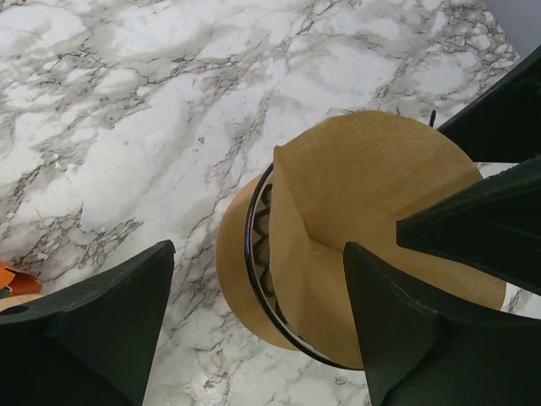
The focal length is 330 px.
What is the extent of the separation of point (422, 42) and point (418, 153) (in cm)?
36.2

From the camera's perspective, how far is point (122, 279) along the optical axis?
9.8cm

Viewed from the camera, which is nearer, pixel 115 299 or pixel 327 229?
pixel 115 299

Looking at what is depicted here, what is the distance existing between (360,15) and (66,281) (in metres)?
0.452

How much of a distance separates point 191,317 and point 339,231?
22.2cm

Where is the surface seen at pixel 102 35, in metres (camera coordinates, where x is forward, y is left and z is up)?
(0.343, 0.179, 0.180)

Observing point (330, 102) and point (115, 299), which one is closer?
point (115, 299)

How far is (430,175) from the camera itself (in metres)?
0.160

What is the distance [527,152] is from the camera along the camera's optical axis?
17.3 centimetres

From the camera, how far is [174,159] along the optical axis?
0.342 m

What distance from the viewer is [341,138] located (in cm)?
14.9

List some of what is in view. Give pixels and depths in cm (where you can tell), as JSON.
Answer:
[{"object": "dripper", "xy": [262, 224]}, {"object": "brown paper cone", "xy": [380, 220], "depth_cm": 16.0}]

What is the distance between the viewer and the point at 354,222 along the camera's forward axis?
0.160 m

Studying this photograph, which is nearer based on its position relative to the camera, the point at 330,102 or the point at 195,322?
the point at 195,322

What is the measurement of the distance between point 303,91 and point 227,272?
263 mm

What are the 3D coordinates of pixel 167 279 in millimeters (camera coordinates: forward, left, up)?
(139, 45, -31)

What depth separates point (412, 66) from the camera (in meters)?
0.429

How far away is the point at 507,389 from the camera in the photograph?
5.2 centimetres
